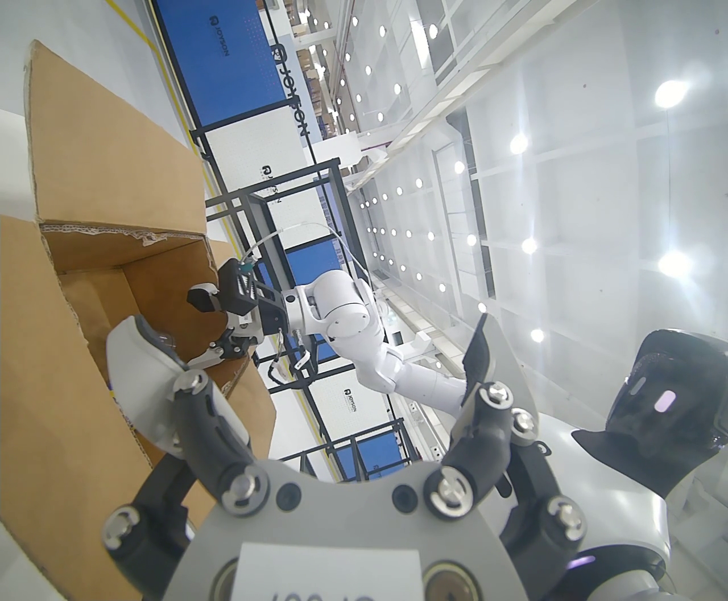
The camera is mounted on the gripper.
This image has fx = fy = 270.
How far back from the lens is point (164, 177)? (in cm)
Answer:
32.5 cm
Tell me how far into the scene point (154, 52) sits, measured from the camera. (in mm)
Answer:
2268 mm
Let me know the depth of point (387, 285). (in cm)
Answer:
734.6 cm
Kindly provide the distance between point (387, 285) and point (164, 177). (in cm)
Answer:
714.6 cm
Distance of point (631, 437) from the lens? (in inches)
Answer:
16.0 in
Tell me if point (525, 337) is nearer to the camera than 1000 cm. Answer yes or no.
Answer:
Yes
